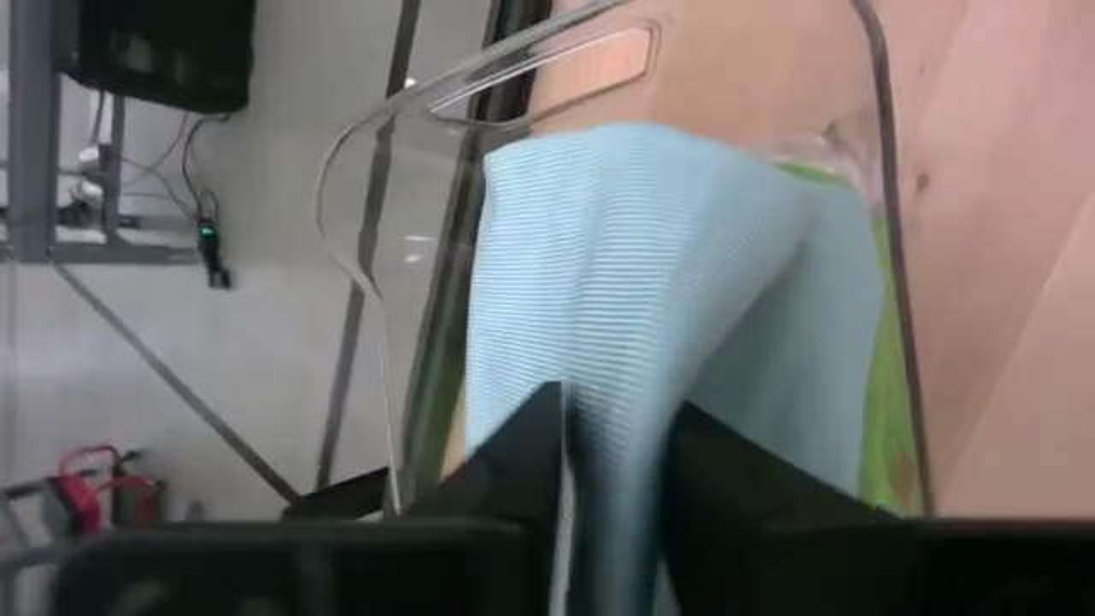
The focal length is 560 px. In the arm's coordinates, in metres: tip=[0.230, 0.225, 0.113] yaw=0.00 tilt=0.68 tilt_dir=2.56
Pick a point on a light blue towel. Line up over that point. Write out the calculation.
Light blue towel: at (651, 293)
Going straight down, the gripper lands at: (762, 363)
Error right in the picture: about 0.016 m (as if seen from straight overhead; perspective puts the point's pixel left of the landing spot)
Error up in the picture: about 0.022 m
Picture right, in the arm's axes = (cos(yaw), sin(yaw)) = (cos(0.00), sin(0.00)) = (1.000, 0.000)
Picture up, in the arm's axes = (-sin(yaw), cos(yaw)) = (0.000, 1.000)
Move = error right * picture right + error up * picture up = 0.016 * (1.000, 0.000) + 0.022 * (0.000, 1.000) = (0.016, 0.022) m
Goal = tip + move = (0.230, 0.225) + (0.016, 0.022) = (0.246, 0.247) m
Length of the move = sqrt(0.016^2 + 0.022^2) = 0.027 m
Lined up to begin with (within 0.02 m)? 0.027 >= 0.02, so no
